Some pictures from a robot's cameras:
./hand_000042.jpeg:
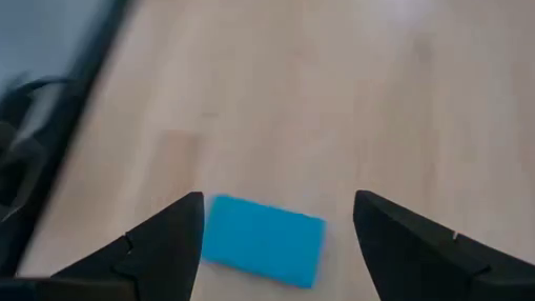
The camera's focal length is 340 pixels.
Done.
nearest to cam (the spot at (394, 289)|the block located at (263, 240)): The spot at (394, 289)
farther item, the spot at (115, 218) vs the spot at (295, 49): The spot at (295, 49)
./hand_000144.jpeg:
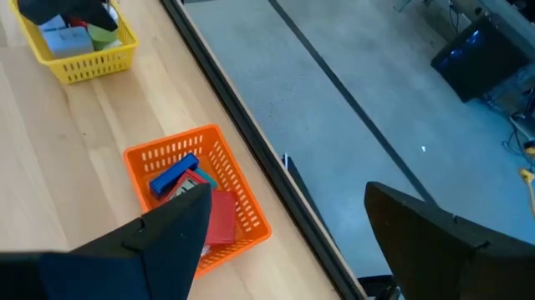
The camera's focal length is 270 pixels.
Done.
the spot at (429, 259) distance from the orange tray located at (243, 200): 269 mm
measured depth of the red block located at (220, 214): 315 mm
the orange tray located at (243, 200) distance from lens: 328 mm
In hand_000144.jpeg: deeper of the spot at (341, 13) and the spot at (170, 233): The spot at (341, 13)
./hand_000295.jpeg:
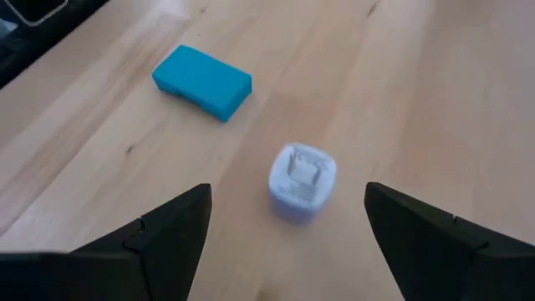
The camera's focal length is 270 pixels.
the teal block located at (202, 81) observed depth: 184 mm
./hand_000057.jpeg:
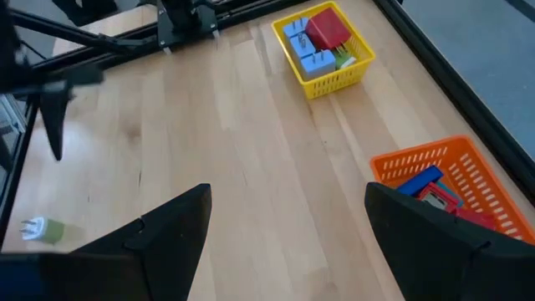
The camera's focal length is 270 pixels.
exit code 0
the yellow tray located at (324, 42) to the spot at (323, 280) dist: 325 mm
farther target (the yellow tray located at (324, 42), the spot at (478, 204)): The yellow tray located at (324, 42)
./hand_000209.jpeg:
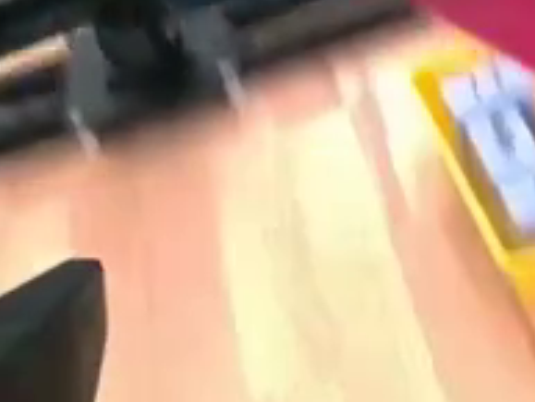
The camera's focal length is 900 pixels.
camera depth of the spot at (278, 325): 486 mm
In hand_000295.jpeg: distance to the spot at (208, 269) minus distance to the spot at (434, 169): -27 mm
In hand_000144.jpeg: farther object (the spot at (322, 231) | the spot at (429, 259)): The spot at (322, 231)
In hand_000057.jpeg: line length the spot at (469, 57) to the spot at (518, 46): 237 mm
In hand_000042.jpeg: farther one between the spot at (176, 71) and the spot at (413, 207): The spot at (176, 71)
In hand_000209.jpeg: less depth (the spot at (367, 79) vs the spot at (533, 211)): The spot at (533, 211)
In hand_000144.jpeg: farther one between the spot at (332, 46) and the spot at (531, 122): The spot at (531, 122)
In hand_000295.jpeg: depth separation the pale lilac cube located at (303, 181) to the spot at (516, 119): 60 mm
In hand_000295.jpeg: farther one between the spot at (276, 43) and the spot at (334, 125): The spot at (276, 43)
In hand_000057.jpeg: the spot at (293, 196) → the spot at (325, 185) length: 45 mm
